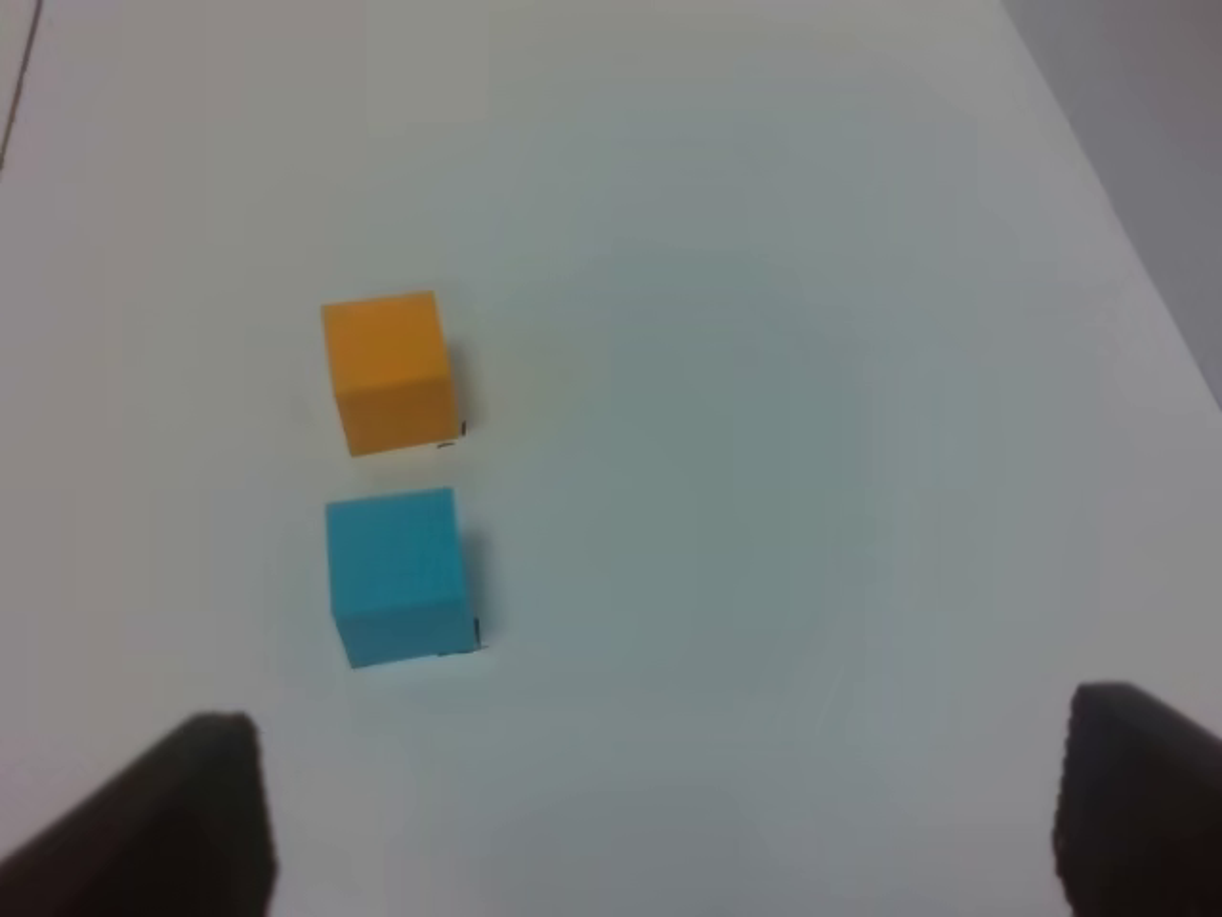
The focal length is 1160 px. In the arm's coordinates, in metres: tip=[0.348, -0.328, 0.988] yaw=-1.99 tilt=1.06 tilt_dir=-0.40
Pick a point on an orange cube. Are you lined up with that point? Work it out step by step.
Orange cube: at (392, 373)
Where the gripper would land if it went straight down: below the image
Offset right in the image ≈ -0.076 m
Offset up in the image ≈ 0.221 m
Image right, in the arm's axes = (cos(yaw), sin(yaw)) = (cos(-1.99), sin(-1.99)) = (-0.407, -0.913)
Image up, in the arm's axes = (-sin(yaw), cos(yaw)) = (0.913, -0.407)
Move = offset right · image right + offset up · image up = -0.076 · (-0.407, -0.913) + 0.221 · (0.913, -0.407) = (0.233, -0.021) m
New position = tip + move = (0.348, -0.328) + (0.233, -0.021) = (0.581, -0.349) m
Length of the move = √(0.233² + (-0.021)²) = 0.234 m
Lined up (within 0.02 m)? 0.234 ≥ 0.02, so no
